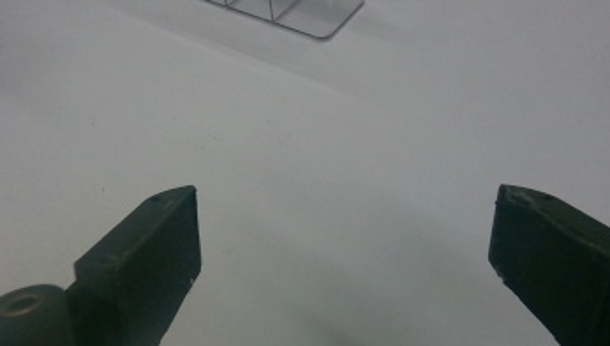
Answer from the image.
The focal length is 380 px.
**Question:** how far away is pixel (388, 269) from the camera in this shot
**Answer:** 16.0 centimeters

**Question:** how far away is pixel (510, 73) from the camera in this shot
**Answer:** 22.8 centimeters

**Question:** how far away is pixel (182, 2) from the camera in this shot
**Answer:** 29.1 centimeters

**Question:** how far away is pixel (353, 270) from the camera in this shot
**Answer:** 16.1 centimeters

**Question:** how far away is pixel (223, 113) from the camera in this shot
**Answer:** 22.0 centimeters

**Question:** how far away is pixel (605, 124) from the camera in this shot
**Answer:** 20.0 centimeters

